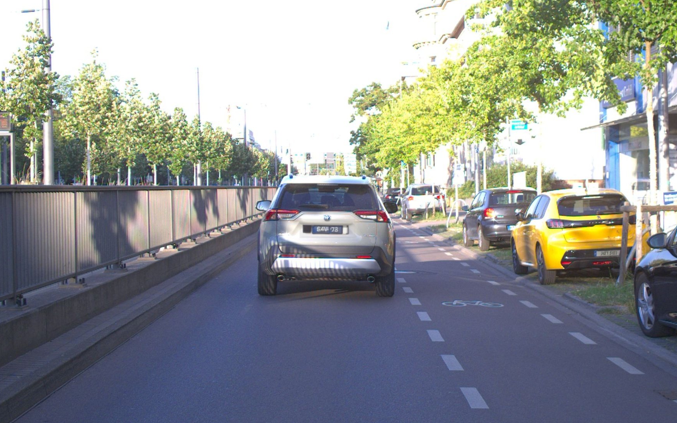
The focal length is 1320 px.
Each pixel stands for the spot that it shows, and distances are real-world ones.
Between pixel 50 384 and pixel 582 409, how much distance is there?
3693 millimetres

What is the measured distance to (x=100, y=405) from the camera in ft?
29.8

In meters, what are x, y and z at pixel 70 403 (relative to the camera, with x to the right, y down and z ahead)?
(-1.84, 1.31, 9.12)

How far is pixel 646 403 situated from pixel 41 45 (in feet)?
112

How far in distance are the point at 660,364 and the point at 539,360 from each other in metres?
1.08

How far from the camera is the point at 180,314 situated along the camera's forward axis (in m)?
15.3

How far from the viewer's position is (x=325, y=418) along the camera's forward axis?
342 inches

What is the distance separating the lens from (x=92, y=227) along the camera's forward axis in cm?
1357

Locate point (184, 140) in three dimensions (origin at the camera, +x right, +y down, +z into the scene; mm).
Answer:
(-8211, -3765, 70757)

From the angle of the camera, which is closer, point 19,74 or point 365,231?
point 365,231

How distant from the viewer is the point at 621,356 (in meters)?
12.3

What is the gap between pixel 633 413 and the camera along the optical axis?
914 centimetres

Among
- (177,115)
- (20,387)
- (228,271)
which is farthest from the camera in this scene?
(177,115)

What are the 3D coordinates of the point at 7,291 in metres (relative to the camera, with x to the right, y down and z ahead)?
(-2.57, 0.61, 10.30)

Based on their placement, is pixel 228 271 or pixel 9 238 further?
pixel 228 271

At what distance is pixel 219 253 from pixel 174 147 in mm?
47082

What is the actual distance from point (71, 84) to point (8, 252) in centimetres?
3231

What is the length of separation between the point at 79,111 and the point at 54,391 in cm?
4254

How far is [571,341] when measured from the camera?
43.4ft

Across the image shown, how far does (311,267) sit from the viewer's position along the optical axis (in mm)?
16715

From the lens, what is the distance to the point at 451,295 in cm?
1844

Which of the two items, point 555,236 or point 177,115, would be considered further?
point 177,115

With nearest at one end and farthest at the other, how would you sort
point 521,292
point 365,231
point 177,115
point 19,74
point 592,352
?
point 592,352 < point 365,231 < point 521,292 < point 19,74 < point 177,115
